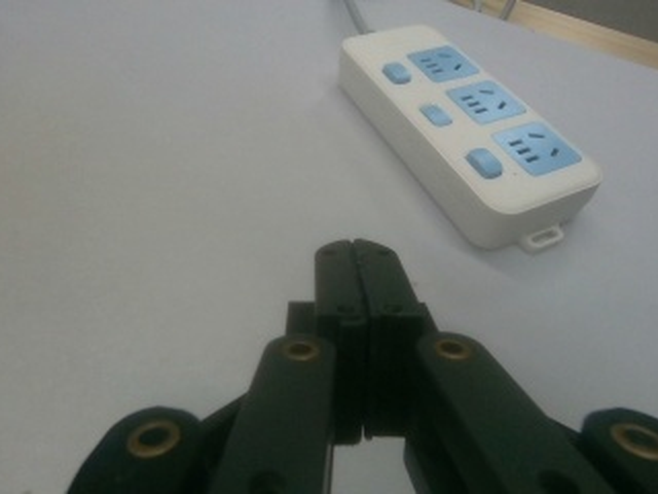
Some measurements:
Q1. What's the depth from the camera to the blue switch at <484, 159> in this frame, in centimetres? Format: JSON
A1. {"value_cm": 21.7}

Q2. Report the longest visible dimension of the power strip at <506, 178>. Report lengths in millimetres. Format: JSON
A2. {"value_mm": 167}

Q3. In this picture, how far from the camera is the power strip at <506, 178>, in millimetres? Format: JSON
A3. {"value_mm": 213}

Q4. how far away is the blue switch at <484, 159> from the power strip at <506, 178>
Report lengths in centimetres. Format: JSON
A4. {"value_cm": 1.4}

